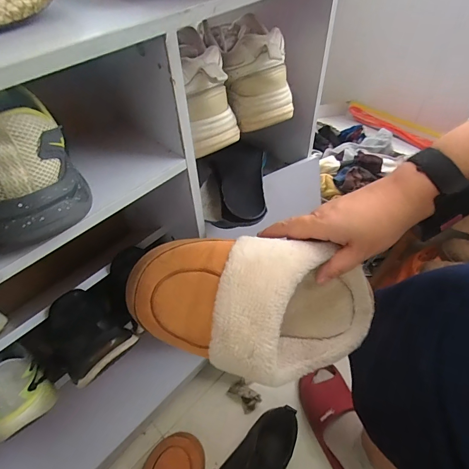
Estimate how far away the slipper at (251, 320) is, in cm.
32.9
